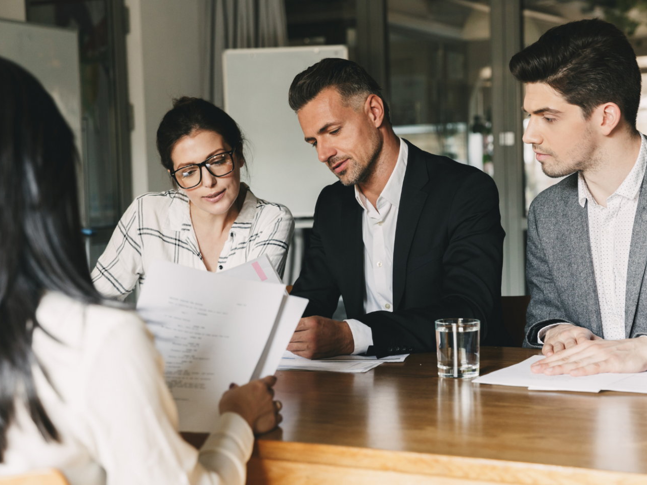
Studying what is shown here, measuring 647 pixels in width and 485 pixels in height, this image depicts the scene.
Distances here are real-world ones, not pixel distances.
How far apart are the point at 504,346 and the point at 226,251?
3.04 feet

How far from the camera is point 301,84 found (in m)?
2.07

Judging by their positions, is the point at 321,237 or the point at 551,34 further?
the point at 321,237

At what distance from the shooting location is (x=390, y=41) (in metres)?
4.30

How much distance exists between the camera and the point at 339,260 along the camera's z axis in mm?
1999

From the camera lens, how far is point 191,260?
2.23 m

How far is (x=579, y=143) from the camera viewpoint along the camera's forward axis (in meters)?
1.65

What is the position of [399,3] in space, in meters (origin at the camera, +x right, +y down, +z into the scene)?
(0.47, -1.50, 4.27)

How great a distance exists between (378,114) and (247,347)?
1174mm

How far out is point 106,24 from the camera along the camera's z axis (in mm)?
3612

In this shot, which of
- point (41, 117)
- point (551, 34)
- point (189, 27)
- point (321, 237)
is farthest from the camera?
point (189, 27)

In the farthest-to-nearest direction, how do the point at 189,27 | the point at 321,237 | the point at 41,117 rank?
the point at 189,27 > the point at 321,237 > the point at 41,117

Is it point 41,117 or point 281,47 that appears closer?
point 41,117

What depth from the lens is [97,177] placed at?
11.7 ft

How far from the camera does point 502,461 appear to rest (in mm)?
844

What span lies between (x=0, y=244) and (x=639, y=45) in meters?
3.78

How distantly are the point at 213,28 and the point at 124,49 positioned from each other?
72cm

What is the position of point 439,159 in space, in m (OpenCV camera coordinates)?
(0.35, -0.25, 2.03)

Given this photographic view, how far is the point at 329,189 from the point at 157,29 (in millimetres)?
2166

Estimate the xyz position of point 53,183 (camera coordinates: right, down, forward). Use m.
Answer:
(-0.29, -0.06, 0.74)

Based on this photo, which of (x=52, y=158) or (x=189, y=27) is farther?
(x=189, y=27)

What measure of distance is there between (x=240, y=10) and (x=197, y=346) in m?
3.48

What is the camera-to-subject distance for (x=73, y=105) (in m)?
3.32
